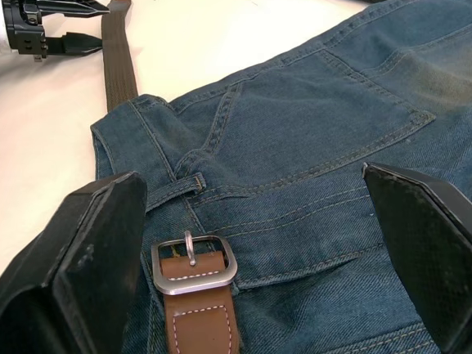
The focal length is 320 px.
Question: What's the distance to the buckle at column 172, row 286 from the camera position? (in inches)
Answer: 5.3 inches

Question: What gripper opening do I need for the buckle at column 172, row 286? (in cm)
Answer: 3.7 centimeters

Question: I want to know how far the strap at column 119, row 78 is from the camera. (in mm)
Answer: 338 millimeters

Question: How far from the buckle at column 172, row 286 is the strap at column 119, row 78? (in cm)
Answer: 26.2 centimeters

